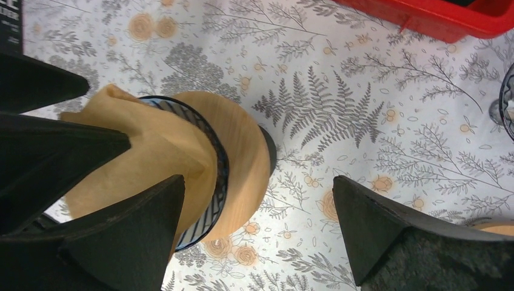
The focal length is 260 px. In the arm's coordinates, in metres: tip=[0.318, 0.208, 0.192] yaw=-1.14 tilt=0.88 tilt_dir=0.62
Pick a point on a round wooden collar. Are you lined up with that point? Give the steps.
Round wooden collar: at (234, 125)
Spot straight below the gripper: (274, 171)
Offset right in the image ~ -0.028 m
Offset up in the image ~ 0.035 m
Image right, in the arm's axes = (cos(yaw), sin(yaw)) = (cos(-1.14), sin(-1.14)) = (0.418, -0.909)
Image up, in the arm's axes = (-sin(yaw), cos(yaw)) = (0.909, 0.418)
Move = offset right * image right + offset up * image up = -0.028 * (0.418, -0.909) + 0.035 * (0.909, 0.418) = (0.020, 0.040) m
Goal = tip + move = (0.318, 0.208) + (0.020, 0.040) = (0.338, 0.248) m
Distance to move = sqrt(0.020**2 + 0.040**2) = 0.045 m
Lined up (within 0.02 m)? 0.045 >= 0.02, so no
